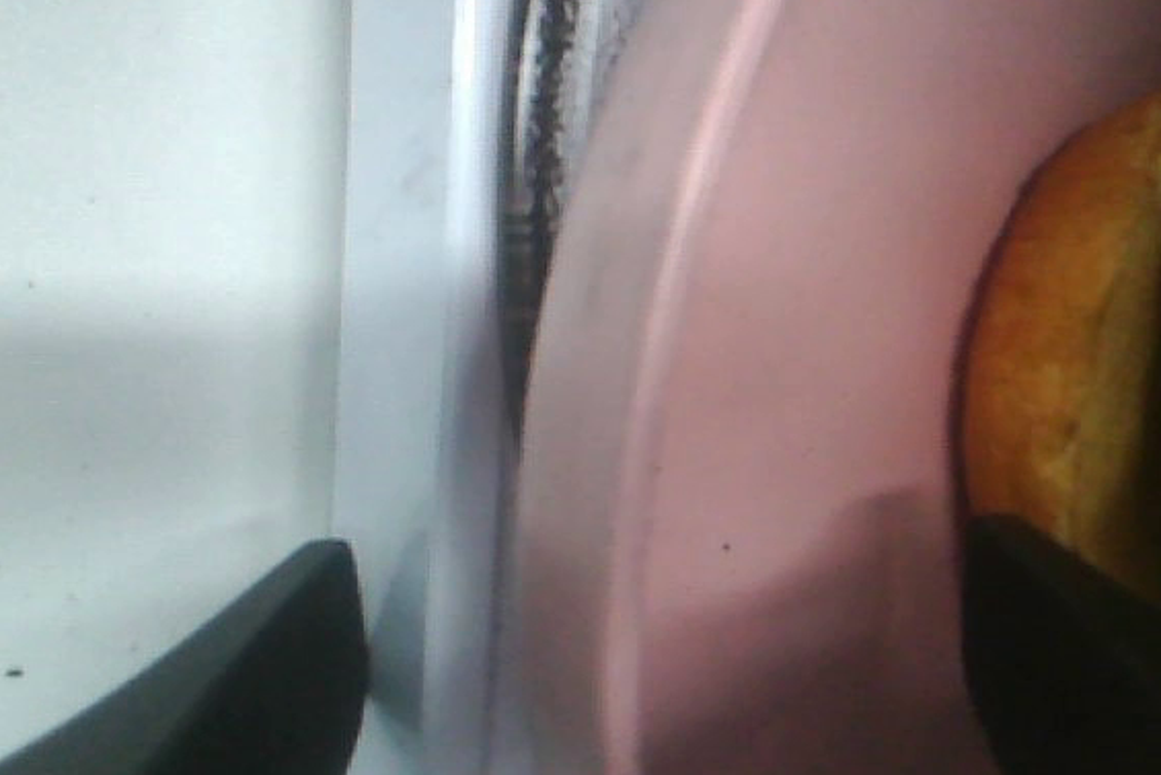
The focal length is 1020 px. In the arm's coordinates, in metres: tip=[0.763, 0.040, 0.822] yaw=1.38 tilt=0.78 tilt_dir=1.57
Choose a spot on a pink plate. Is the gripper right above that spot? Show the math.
Pink plate: at (862, 54)
Spot straight below the gripper: (657, 599)
Error right in the image ≈ 0.028 m
Error up in the image ≈ 0.062 m
Image right, in the arm's axes = (cos(yaw), sin(yaw)) = (cos(1.38), sin(1.38)) = (0.190, 0.982)
Image up, in the arm's axes = (-sin(yaw), cos(yaw)) = (-0.982, 0.190)
Move = error right × image right + error up × image up = 0.028 × (0.190, 0.982) + 0.062 × (-0.982, 0.190) = (-0.056, 0.039) m
Target = tip + move = (0.763, 0.040) + (-0.056, 0.039) = (0.707, 0.079) m
Length of the move = √((-0.056)² + 0.039²) = 0.068 m
Lined up (within 0.02 m)? 0.068 ≥ 0.02, so no
